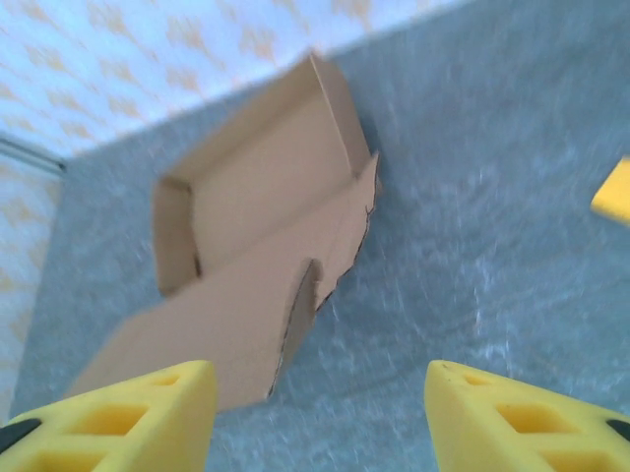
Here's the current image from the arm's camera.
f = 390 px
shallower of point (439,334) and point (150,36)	point (439,334)
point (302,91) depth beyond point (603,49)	10.2 cm
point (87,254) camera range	64.5 cm
